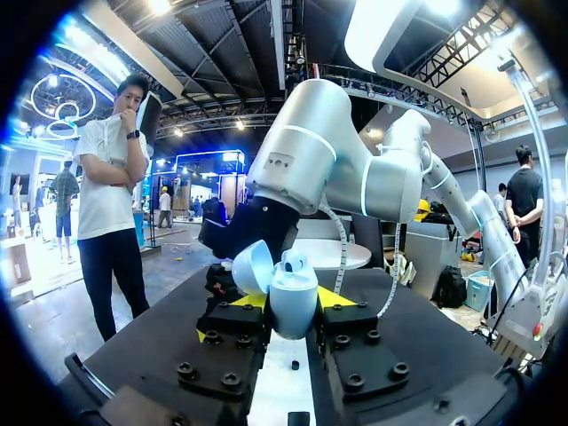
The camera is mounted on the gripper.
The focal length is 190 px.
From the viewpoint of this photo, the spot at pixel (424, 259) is 1.59 m away.
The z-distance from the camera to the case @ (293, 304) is 0.09 m.
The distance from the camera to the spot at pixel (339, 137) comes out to 0.22 m.
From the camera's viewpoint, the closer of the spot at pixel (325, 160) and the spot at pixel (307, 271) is the spot at pixel (307, 271).
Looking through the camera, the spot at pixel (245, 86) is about 4.29 m away.
